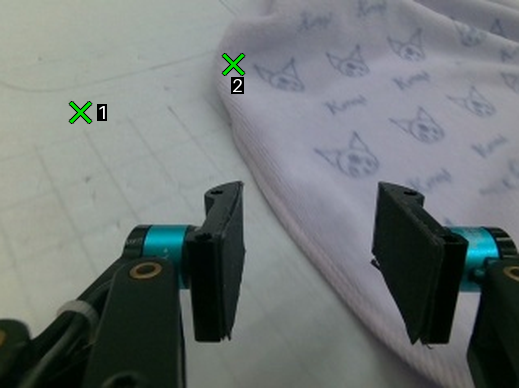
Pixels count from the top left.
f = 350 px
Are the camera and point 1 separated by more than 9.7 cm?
Yes.

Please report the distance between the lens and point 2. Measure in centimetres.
The depth is 18.0 cm.

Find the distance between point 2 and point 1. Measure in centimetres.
~7.6 cm

